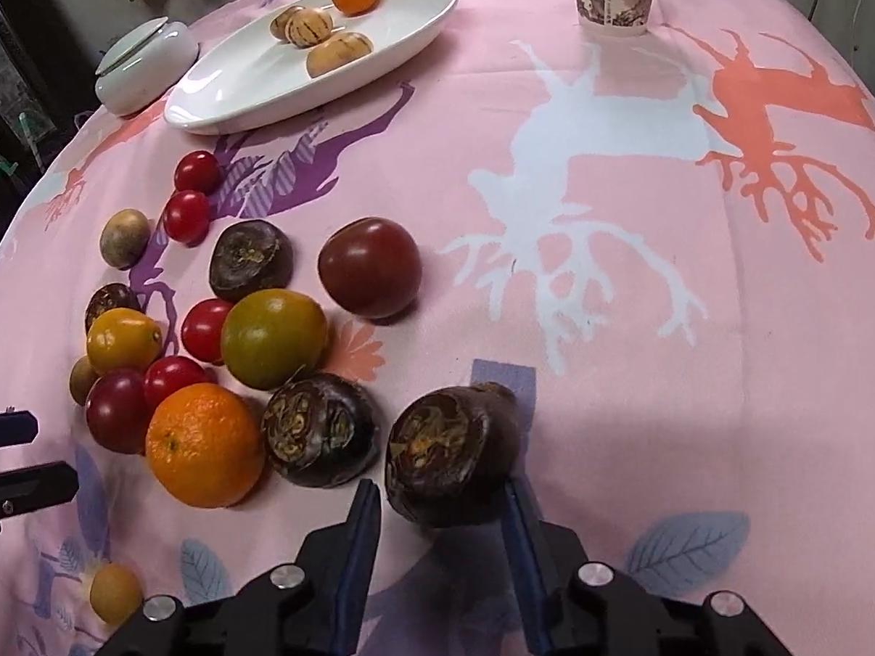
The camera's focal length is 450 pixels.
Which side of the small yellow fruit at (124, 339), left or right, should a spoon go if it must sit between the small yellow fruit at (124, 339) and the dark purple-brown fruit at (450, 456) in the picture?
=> right
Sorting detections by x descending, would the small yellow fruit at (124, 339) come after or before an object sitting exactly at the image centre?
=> after
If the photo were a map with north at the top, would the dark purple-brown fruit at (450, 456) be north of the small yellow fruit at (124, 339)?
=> no
